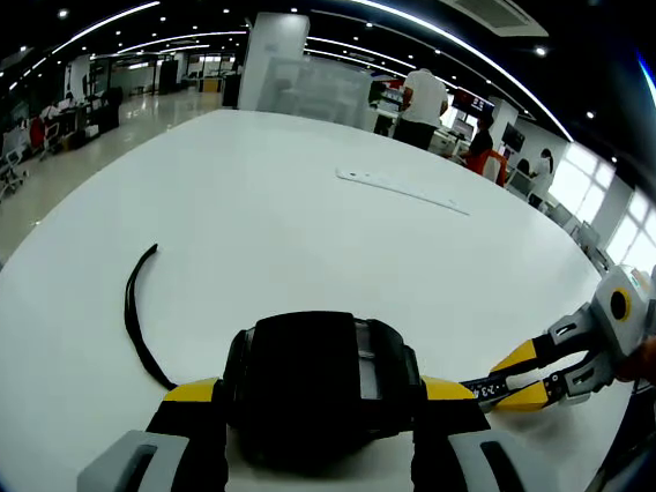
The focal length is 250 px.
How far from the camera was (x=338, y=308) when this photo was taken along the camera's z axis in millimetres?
194

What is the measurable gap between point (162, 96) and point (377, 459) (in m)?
6.67

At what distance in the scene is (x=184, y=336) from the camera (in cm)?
14.1

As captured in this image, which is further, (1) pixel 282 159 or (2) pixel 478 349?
(1) pixel 282 159

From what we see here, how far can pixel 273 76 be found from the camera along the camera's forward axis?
0.89m

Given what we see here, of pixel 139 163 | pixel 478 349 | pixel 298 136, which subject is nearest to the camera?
pixel 478 349

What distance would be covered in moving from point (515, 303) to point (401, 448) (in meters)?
0.26

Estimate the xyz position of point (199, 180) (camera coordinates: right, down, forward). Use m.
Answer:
(-0.182, -0.095, 0.305)

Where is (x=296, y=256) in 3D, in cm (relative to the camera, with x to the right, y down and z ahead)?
(-3.0, 1.0, 23.0)

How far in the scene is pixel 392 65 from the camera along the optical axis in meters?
4.86

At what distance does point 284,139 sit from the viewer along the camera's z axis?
1.719 ft

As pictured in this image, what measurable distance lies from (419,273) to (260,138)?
0.45m

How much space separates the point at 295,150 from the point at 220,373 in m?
0.44

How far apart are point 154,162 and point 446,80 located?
699.1 cm

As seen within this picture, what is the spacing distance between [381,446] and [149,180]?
1.350ft

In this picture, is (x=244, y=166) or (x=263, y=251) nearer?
(x=263, y=251)

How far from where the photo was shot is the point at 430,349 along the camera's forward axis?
17.9 centimetres

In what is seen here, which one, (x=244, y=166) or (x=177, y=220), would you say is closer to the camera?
(x=177, y=220)

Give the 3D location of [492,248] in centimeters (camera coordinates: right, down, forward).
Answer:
(29.0, 0.1, 36.1)

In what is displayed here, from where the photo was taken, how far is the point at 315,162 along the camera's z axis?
44.2 cm

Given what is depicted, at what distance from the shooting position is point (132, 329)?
5.04 inches

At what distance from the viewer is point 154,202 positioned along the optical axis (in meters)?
0.25

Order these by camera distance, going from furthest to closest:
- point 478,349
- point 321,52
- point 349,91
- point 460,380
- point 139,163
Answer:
point 321,52, point 349,91, point 139,163, point 478,349, point 460,380
